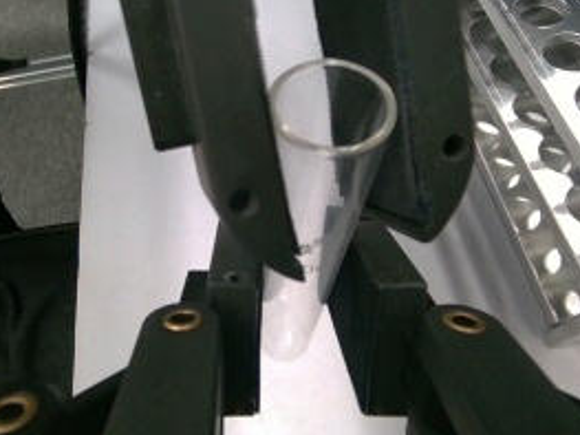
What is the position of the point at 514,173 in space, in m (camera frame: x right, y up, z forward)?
(0.097, 0.019, 0.216)

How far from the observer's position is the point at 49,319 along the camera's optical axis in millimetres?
326

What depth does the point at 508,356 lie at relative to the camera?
6.4 cm

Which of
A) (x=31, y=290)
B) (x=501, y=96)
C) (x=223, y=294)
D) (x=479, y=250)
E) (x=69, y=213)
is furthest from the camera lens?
(x=69, y=213)

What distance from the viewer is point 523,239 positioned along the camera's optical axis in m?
0.212

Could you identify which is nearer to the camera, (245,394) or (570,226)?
(245,394)

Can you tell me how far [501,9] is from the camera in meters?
0.191

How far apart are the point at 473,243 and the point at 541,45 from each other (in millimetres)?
88

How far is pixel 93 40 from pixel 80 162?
0.831m

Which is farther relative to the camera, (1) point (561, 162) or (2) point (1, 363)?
(2) point (1, 363)

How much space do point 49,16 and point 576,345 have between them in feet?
4.858

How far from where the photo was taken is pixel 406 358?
0.077 meters

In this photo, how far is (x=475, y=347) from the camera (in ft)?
0.214

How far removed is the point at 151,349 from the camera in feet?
0.203

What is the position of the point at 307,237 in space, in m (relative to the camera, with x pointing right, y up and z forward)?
(0.002, -0.003, 0.073)

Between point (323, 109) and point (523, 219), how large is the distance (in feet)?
0.559

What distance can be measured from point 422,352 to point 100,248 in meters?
0.199

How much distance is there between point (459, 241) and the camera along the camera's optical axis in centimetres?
22.8

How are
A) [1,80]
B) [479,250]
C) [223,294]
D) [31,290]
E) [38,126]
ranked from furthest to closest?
[1,80] → [38,126] → [31,290] → [479,250] → [223,294]

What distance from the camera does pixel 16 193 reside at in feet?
3.362

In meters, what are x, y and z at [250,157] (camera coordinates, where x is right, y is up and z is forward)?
(-0.006, 0.009, 0.069)

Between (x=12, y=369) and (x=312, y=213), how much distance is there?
322 millimetres

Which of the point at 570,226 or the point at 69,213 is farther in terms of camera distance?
the point at 69,213
